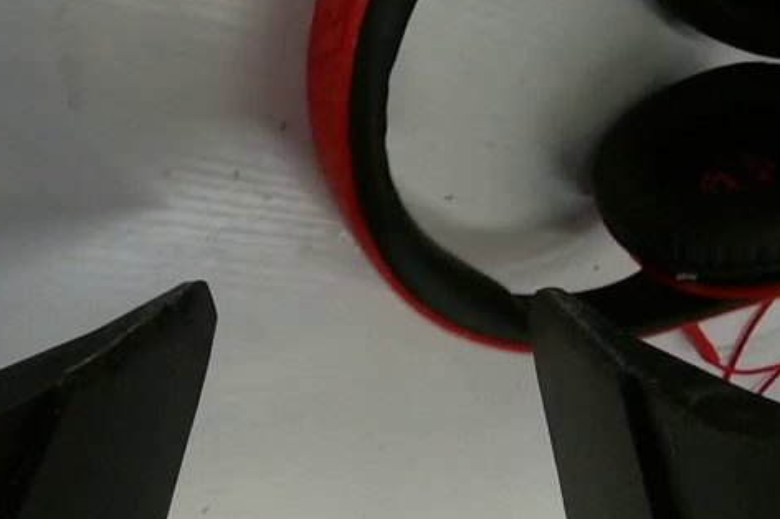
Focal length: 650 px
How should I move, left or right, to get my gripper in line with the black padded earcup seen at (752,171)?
right
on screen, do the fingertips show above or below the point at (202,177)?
below
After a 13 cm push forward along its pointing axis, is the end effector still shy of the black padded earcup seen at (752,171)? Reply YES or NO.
NO
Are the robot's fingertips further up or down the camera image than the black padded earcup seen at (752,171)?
down
